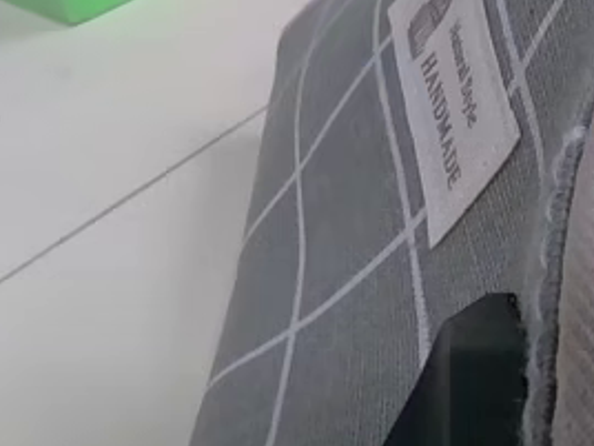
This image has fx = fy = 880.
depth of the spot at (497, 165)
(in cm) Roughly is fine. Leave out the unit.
12
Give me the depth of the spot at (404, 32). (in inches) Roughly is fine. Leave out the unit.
6
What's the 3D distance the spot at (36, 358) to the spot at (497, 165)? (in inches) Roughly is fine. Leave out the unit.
6
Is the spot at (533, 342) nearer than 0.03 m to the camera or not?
No
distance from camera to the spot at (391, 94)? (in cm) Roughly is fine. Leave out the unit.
16
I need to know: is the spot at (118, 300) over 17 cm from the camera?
Yes
